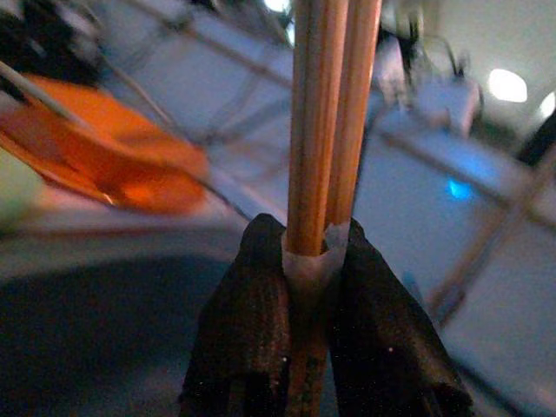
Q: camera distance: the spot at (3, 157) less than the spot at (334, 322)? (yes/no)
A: No
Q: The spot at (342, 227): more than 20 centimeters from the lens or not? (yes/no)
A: No
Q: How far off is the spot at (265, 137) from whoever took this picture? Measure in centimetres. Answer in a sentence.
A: Looking through the camera, the spot at (265, 137) is about 51.2 centimeters away.
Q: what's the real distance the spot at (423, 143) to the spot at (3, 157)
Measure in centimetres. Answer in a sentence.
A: Measured in 3D, the distance from the spot at (423, 143) to the spot at (3, 157) is 41.8 centimeters.
